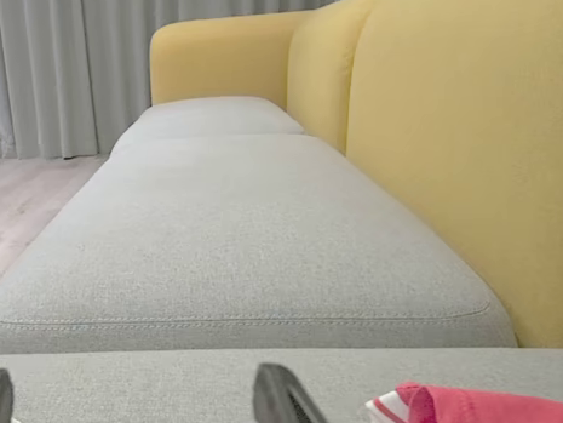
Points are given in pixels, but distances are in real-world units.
<question>Determine the distance from pixel <55, 121> to pixel <395, 159>. A rough figure will do.</question>
<answer>2872 mm</answer>
<question>From the camera, how far is pixel <33, 101>? A rough figure will do.</question>
<answer>3506 mm</answer>
<question>Between pixel <395, 159> and pixel <195, 419>, what's closest to the camera?</question>
<answer>pixel <195, 419></answer>
<question>Pixel <310, 166> and pixel <339, 360>: which one is nearer to the camera?</question>
<answer>pixel <339, 360></answer>
<question>Tell me the distance from the viewpoint to pixel <11, 53>. A rough figure will do.</question>
<answer>3429 mm</answer>
<question>Say the depth of pixel <55, 121>. A rough figure will do.</question>
<answer>3542 mm</answer>
<question>Measure the straight-line distance from pixel <11, 53> to pixel <195, 419>. A rough figure will do.</question>
<answer>3610 mm</answer>
